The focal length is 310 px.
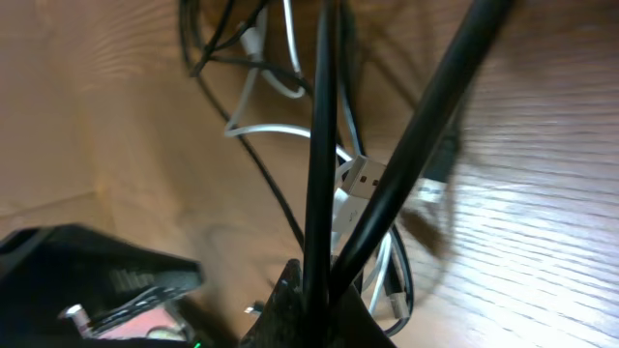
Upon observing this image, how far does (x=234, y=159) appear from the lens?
12.03 inches

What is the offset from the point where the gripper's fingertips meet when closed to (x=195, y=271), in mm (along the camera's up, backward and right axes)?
(-19, -77, -61)

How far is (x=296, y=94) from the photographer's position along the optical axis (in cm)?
22.1

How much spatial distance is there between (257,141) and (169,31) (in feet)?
0.546

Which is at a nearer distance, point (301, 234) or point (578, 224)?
point (578, 224)

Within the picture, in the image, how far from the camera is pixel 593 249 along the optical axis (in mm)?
127

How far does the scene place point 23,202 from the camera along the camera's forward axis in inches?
28.84

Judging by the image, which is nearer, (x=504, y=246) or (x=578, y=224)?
(x=578, y=224)

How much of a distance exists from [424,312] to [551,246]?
88mm

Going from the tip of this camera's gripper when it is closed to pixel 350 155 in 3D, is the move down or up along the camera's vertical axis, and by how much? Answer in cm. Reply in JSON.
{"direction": "up", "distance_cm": 4.6}

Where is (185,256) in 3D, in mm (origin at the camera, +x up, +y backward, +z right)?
(-134, -500, -194)

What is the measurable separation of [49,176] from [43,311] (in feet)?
2.559

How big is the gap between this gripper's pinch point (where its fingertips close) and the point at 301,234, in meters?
0.167

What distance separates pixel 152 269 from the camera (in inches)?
6.59

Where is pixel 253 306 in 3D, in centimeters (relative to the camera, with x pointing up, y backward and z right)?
(-15.9, -37.0, -6.2)

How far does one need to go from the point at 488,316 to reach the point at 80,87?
828 millimetres

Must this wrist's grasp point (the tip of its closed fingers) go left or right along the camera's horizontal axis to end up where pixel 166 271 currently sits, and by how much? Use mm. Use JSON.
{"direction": "left", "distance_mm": 75}

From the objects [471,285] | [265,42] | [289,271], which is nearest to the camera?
[289,271]

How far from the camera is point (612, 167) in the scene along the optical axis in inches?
4.56

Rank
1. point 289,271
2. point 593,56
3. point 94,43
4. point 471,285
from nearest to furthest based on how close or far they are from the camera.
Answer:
point 289,271
point 593,56
point 471,285
point 94,43

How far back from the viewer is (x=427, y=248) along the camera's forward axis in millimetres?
181

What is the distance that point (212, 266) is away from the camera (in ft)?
1.403

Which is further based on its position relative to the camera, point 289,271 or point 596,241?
point 596,241

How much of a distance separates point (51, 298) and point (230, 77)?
195 mm

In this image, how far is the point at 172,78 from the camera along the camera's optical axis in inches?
13.75

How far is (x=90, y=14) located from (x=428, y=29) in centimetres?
56.0

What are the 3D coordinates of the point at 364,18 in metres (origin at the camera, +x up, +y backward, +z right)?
(0.083, -0.168, 0.031)
